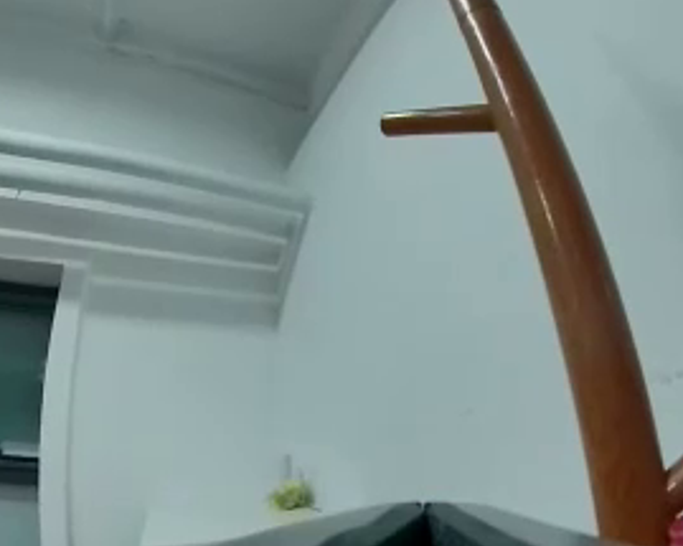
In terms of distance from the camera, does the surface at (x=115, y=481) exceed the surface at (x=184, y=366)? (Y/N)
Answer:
N
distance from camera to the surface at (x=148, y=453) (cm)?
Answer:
It's about 166cm away.
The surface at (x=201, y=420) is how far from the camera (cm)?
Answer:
About 182cm.
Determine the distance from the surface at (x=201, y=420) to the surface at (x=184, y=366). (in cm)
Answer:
I get 29cm.
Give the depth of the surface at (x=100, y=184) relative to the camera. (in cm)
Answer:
It's about 164cm away.
